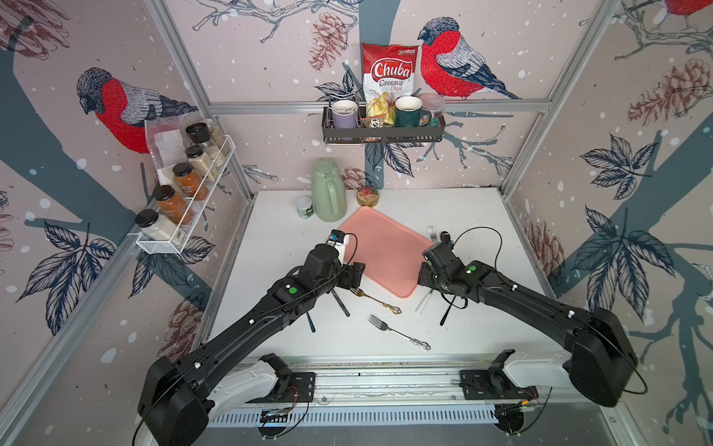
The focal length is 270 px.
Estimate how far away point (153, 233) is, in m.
0.62
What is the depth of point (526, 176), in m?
1.16
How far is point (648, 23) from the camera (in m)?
0.64
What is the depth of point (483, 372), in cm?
76.2
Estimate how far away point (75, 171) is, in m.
0.54
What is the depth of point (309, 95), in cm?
95.1
